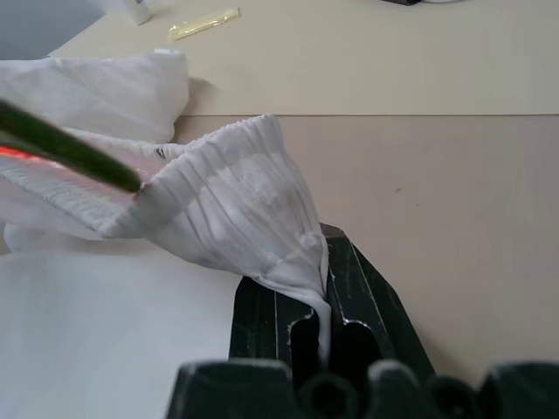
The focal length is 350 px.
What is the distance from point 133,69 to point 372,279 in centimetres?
30.5

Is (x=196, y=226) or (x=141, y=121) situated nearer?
(x=196, y=226)

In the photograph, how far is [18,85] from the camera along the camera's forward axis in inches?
9.35

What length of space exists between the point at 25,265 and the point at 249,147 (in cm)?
24.9

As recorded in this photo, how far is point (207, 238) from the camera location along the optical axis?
2.50 inches

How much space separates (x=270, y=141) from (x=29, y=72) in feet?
0.806

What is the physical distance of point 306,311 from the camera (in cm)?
5.9

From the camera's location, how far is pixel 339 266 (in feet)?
0.215

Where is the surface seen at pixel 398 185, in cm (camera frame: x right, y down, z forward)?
(7.6, -1.3, 21.4)

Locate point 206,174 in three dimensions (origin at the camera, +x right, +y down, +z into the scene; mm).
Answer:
(-13, -6, 65)

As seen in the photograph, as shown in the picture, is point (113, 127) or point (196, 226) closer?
point (196, 226)

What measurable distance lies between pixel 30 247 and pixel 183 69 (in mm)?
198

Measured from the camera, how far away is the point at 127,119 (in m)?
0.267

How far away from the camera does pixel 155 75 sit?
31.0 cm

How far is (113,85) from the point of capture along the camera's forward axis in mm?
272

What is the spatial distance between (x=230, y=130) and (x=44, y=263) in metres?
0.228

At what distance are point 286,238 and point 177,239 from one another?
2.1 centimetres

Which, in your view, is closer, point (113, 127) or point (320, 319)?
point (320, 319)

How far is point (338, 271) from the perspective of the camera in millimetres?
65

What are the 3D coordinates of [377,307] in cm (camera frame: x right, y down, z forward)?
(1.8, 1.7, 6.0)

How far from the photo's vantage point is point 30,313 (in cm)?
23.7
